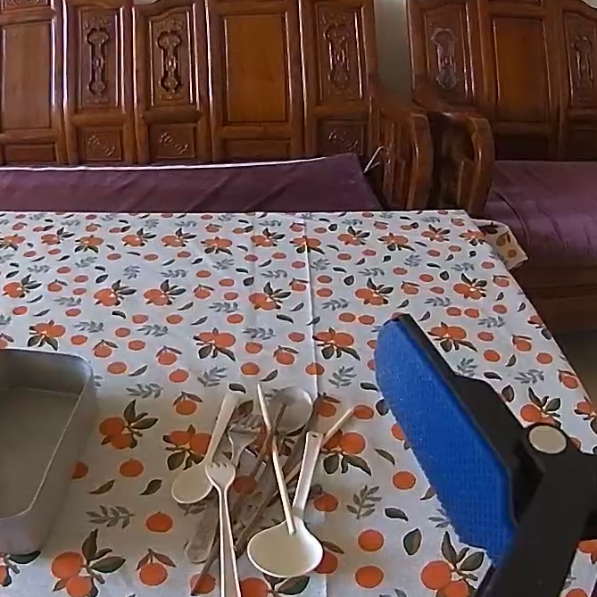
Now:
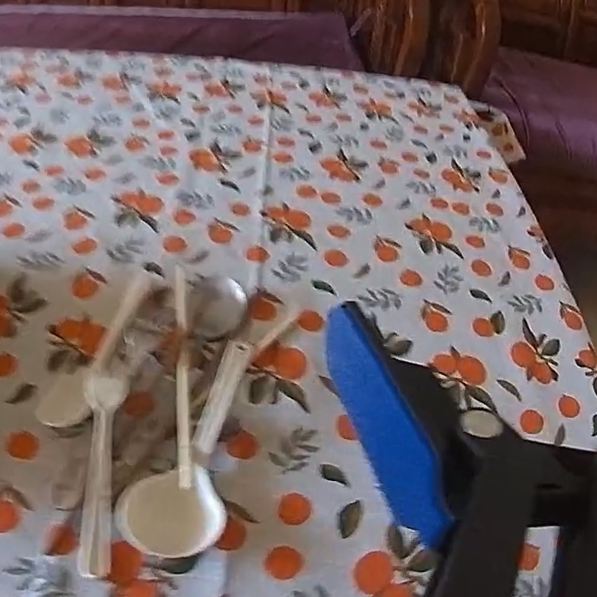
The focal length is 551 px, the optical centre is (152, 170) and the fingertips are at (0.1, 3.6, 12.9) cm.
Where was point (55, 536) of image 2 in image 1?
[196, 582]
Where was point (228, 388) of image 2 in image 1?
[309, 465]
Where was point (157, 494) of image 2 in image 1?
[271, 539]
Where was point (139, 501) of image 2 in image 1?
[259, 546]
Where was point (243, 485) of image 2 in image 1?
[330, 529]
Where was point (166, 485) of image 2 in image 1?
[277, 533]
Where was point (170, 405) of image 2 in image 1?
[270, 480]
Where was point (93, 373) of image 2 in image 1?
[206, 466]
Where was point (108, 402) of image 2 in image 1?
[223, 483]
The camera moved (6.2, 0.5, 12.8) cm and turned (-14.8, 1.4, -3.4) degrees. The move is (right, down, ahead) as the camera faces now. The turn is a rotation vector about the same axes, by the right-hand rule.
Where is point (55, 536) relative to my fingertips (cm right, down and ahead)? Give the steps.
Same point in image 1: (196, 582)
Lens distortion: too large to triangulate
Depth by eye ≈ 25.4 cm
Right of the camera ≈ -5.4 cm
Down from the camera ≈ 20.4 cm
From the fingertips = (right, down, depth) - fingertips = (-5.4, 20.4, 25.4) - (0.1, 3.6, 12.9) = (-5.5, 16.8, 12.5) cm
Is that point where the fingertips would close? no
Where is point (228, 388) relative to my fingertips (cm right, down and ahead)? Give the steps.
Same point in image 1: (309, 465)
Lens distortion: too large to triangulate
Depth by eye ≈ 32.8 cm
Right of the camera ≈ 4.8 cm
Down from the camera ≈ 13.8 cm
From the fingertips = (right, down, depth) - fingertips = (4.8, 13.8, 32.8) - (0.1, 3.6, 12.9) = (4.7, 10.2, 19.9) cm
Is that point where the fingertips would close? no
